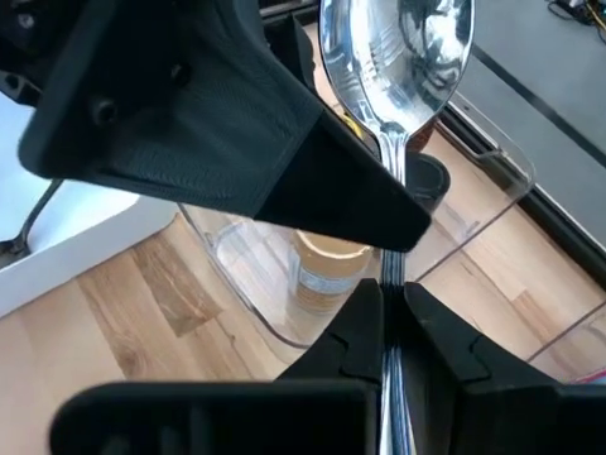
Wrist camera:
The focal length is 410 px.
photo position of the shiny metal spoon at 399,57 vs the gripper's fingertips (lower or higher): higher
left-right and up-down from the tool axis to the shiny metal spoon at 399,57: right 0.1 in and up 2.4 in
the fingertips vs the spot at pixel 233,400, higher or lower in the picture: higher
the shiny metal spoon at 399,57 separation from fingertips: 2.5 in
